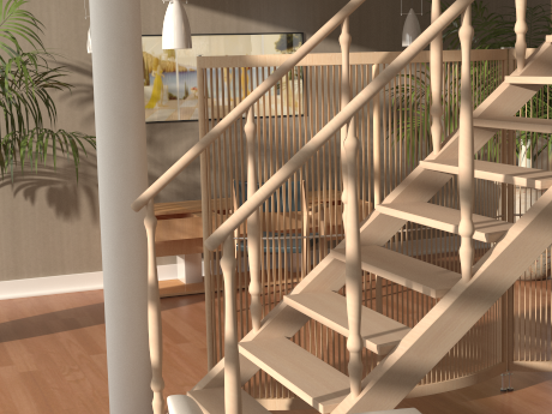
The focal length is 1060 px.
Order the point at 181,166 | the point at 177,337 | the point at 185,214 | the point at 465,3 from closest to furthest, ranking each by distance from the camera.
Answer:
the point at 465,3
the point at 181,166
the point at 177,337
the point at 185,214

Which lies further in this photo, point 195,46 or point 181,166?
point 195,46

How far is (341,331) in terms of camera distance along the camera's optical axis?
3.79m

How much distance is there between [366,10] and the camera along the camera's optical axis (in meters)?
8.24

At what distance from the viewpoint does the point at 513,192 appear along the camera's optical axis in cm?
500

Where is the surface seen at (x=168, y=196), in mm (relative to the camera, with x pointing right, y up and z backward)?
(-789, 80, -7843)

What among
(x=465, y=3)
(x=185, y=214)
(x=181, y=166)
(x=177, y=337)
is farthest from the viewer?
(x=185, y=214)

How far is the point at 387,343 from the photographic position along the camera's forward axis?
355 cm

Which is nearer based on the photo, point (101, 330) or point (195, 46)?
point (101, 330)

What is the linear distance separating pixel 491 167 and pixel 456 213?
0.23 m

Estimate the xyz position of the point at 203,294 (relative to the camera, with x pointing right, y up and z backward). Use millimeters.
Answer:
(-505, -610, -7423)

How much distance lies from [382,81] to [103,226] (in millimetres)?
1521

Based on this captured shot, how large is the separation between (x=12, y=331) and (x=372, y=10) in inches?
146

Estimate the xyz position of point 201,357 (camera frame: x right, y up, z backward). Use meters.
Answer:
(-0.41, -0.83, -5.88)

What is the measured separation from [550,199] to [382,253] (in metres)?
0.83

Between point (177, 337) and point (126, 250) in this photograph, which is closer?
point (126, 250)

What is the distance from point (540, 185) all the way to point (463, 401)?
5.46ft

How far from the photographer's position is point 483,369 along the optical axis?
500 centimetres

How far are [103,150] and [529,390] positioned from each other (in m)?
2.38

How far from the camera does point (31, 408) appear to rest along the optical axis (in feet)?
16.7

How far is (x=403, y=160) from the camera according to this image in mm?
8516

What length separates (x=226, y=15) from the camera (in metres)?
7.83

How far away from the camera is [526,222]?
3602 mm
